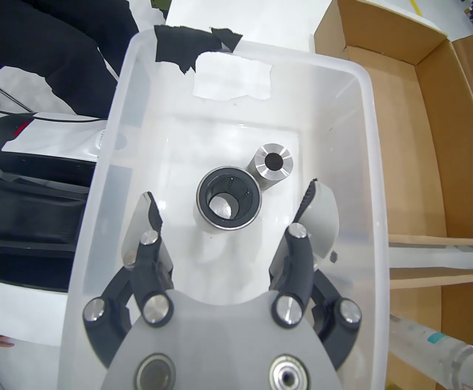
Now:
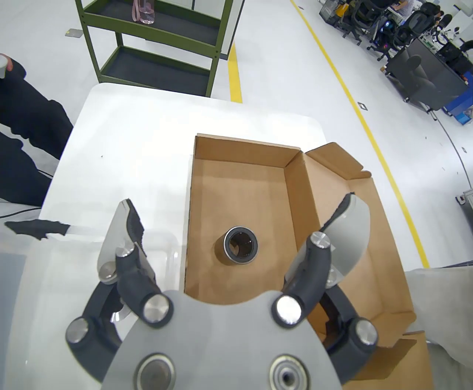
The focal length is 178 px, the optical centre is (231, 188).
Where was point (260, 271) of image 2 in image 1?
[400, 170]
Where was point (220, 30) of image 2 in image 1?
out of view
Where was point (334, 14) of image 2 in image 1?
out of view
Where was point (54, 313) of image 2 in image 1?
[180, 185]
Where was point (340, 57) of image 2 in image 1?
out of view
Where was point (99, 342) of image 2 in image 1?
on the gripper
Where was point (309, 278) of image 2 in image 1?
on the gripper
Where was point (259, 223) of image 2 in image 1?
[395, 119]
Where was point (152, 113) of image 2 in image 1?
out of view
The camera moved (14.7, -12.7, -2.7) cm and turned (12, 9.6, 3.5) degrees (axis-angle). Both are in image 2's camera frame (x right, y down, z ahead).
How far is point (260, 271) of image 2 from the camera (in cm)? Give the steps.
Same point in image 1: (400, 170)
Lens distortion: too large to triangulate
Depth by eye ≈ 29.8 cm
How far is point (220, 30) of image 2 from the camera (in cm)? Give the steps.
Same point in image 1: out of view, so can't triangulate
Depth by eye ≈ 75.9 cm
